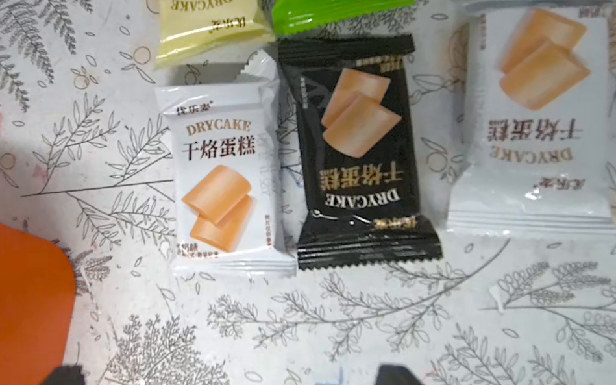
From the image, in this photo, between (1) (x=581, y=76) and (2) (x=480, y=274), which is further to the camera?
(2) (x=480, y=274)

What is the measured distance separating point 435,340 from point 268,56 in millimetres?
128

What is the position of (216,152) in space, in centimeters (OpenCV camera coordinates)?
(-3.9, -1.6, 17.8)

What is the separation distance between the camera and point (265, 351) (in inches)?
7.94

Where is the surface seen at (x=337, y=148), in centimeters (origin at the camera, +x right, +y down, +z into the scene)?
(1.0, -1.7, 17.5)

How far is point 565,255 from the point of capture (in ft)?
0.63

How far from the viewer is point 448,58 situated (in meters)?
0.19

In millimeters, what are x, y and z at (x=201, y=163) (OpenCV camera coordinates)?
(-45, -11, 178)

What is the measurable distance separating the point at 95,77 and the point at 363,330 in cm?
16.3

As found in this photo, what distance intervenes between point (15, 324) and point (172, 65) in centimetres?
11.8

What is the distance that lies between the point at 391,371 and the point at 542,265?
4.71 inches

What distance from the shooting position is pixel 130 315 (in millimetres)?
203

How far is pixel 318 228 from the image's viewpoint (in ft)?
0.59

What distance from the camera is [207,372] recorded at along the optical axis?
0.669ft

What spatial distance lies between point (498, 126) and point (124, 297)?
17.3cm

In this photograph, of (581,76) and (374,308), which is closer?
(581,76)

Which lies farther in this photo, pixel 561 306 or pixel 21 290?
pixel 561 306

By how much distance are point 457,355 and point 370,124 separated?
0.10 m

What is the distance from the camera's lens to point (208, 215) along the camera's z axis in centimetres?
18.1

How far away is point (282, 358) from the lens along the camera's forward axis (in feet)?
0.66

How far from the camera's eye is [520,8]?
168 millimetres
